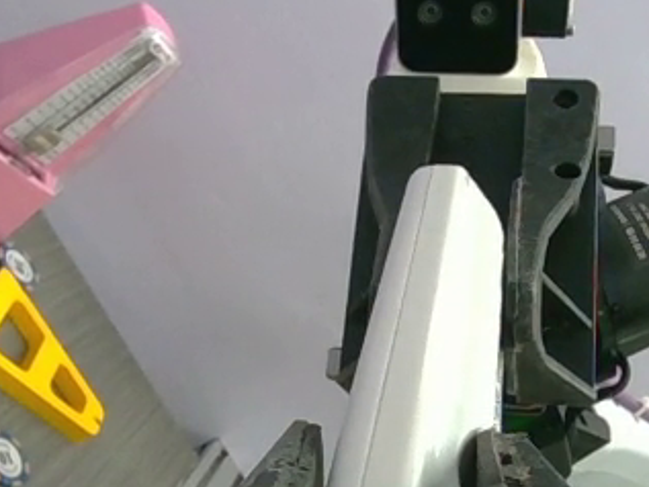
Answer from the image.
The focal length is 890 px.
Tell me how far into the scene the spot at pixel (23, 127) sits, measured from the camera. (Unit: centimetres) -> 64.7 cm
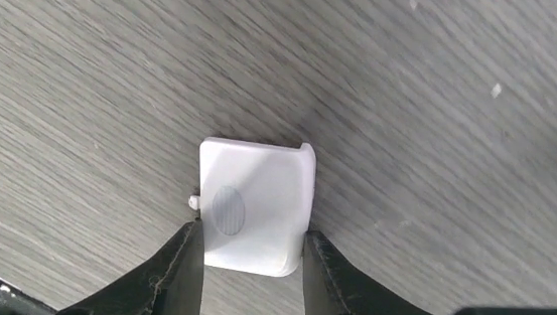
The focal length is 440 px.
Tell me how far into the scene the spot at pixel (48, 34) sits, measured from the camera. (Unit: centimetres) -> 12.3 cm
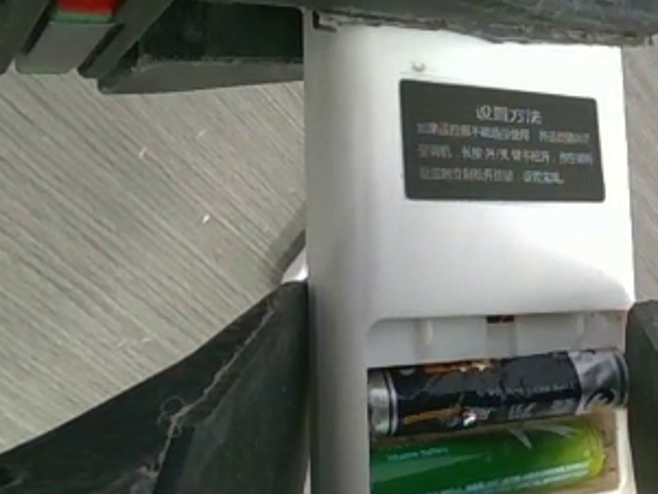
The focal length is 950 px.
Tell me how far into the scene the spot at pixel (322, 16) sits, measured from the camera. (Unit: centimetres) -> 12.7 cm
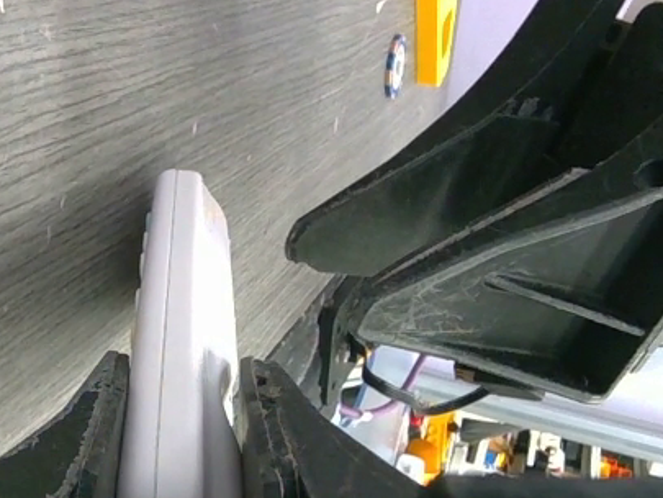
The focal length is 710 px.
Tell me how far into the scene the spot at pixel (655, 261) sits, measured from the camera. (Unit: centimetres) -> 20.2 cm
